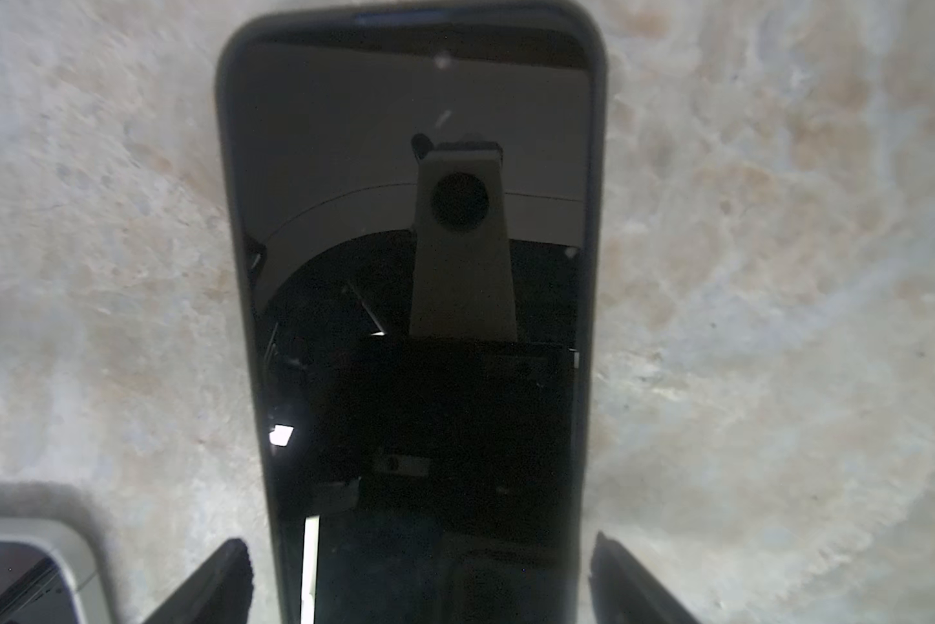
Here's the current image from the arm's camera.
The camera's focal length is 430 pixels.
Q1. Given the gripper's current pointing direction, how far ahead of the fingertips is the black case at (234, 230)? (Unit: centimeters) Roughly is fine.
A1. 4 cm

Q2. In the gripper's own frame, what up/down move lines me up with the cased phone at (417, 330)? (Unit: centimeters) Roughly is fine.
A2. up 4 cm

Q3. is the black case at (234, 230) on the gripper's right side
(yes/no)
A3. no

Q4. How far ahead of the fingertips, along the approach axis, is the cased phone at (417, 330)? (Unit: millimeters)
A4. 25 mm

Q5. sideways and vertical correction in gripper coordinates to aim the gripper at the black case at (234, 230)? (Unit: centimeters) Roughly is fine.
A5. left 4 cm; up 6 cm

